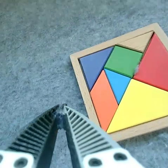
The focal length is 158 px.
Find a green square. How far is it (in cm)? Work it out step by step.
Location: (123, 60)
Opposite edges: (109, 55), (136, 65)
Size in the image = sqrt((136 - 109)^2 + (65 - 55)^2) = 29 px
Real size: about 3.4 cm
Distance = focal length * real size / size in the image = 158 * 3.4 / 29 = 18.5 cm
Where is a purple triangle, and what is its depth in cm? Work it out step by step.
Location: (94, 64)
Opposite edges: (82, 57), (102, 69)
Size in the image = sqrt((102 - 82)^2 + (69 - 57)^2) = 23 px
Real size: about 3.2 cm
Distance = focal length * real size / size in the image = 158 * 3.2 / 23 = 22.0 cm
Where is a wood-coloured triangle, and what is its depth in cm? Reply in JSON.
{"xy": [137, 41], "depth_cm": 20.3}
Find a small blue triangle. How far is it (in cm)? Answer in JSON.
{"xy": [119, 83], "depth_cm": 18.5}
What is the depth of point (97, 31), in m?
0.23
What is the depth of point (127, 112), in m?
0.17
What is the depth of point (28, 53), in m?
0.25
